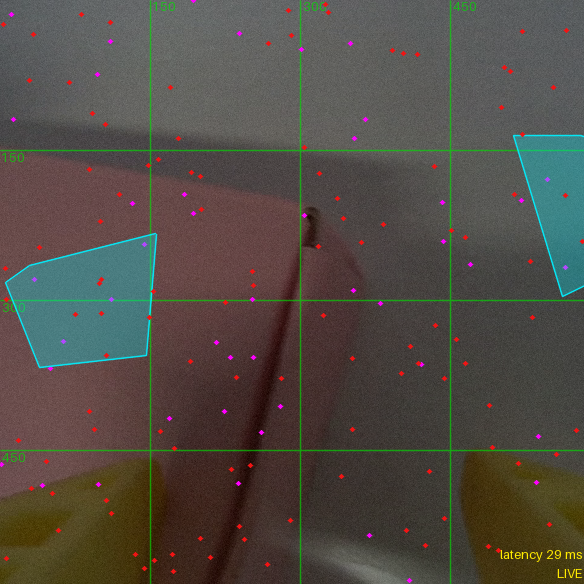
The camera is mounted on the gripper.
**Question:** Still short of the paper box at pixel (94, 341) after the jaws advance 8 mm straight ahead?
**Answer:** yes

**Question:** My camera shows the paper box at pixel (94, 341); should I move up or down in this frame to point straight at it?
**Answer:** up

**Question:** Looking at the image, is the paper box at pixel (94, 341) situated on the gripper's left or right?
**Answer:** left

